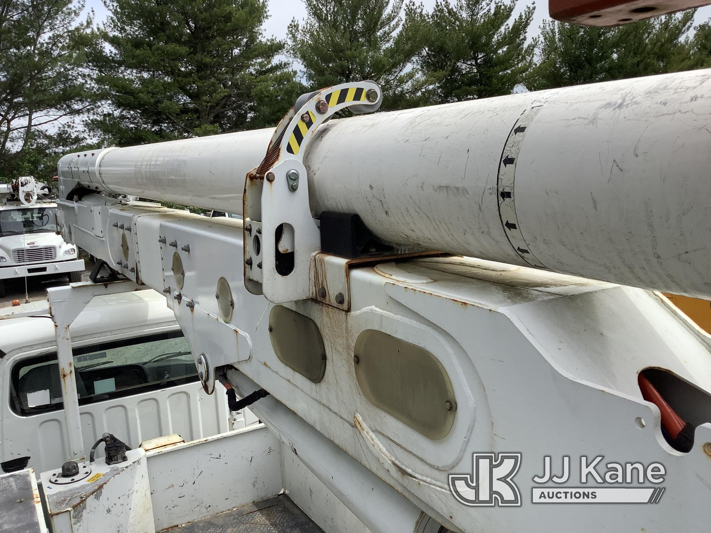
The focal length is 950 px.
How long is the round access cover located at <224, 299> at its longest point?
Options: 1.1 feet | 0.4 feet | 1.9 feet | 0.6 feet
0.6 feet

